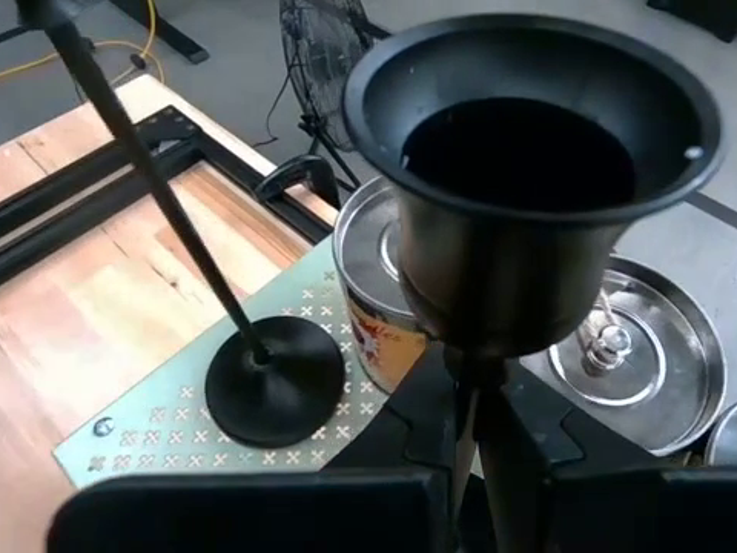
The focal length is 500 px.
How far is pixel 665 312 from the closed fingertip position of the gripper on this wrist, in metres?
0.107

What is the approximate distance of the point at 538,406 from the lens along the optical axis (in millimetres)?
72

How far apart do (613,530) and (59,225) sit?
0.602 m

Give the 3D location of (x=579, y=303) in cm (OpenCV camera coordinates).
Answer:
(3.2, 0.4, 7.2)

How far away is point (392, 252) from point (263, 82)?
2347mm

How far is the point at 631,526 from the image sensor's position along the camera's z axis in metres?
0.038

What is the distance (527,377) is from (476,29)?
0.058 meters

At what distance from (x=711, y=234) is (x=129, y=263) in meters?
1.807

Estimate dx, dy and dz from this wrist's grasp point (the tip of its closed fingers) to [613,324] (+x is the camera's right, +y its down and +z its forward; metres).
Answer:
(0.062, -0.002, 0.058)

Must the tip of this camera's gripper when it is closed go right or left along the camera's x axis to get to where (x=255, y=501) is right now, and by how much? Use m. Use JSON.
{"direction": "left", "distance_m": 0.032}

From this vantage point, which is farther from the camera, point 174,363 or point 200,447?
point 174,363

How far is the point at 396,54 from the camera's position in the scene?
7.5 cm

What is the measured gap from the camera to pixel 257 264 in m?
0.499

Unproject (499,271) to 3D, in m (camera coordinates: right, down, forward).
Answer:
(0.017, -0.001, 0.064)

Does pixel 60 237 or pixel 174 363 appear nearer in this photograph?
pixel 174 363

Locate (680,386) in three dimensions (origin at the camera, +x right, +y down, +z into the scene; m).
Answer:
(0.104, 0.037, 0.154)

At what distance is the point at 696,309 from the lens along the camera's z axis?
0.166m

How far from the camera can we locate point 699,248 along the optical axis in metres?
1.578

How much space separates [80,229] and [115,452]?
360 mm

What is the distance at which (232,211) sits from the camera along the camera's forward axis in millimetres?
539

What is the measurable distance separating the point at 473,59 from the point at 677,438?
133mm

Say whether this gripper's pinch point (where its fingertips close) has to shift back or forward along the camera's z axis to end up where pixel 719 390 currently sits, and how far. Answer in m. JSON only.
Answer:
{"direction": "forward", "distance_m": 0.038}

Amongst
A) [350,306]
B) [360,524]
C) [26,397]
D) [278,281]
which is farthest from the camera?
[26,397]

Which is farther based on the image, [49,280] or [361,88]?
[49,280]

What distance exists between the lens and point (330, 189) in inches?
21.21

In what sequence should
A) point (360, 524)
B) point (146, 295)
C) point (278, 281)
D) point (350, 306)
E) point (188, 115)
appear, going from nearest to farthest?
point (360, 524) → point (350, 306) → point (278, 281) → point (146, 295) → point (188, 115)

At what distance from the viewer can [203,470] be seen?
25.5 cm
